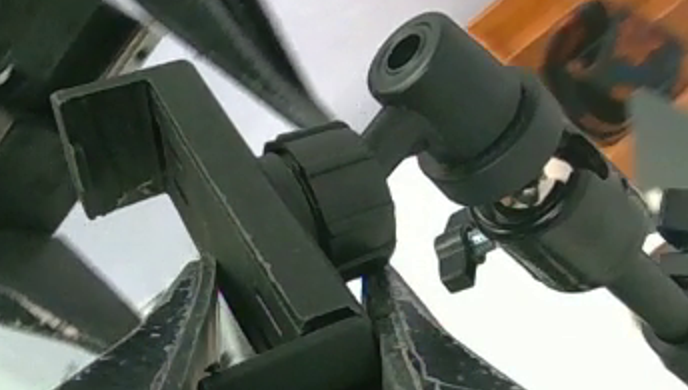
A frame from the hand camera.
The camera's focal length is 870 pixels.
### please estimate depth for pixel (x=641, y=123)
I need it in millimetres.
533 millimetres

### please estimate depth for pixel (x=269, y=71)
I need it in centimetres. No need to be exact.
25 centimetres

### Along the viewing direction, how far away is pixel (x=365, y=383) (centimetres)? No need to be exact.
12 centimetres

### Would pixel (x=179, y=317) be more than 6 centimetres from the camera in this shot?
yes

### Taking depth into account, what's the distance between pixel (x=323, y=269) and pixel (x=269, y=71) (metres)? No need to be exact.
0.13 metres

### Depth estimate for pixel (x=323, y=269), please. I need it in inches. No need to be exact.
5 inches

